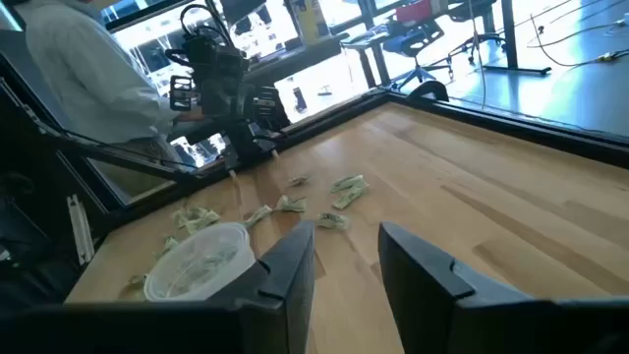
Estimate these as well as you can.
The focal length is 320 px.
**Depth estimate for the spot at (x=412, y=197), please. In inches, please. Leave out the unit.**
16.5

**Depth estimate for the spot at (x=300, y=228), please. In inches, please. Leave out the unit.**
3.9

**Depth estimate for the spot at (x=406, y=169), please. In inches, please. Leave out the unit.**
19.1

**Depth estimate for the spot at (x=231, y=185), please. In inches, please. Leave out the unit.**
27.2

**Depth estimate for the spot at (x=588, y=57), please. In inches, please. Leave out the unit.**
91.3

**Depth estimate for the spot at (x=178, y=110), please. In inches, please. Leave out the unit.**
21.2

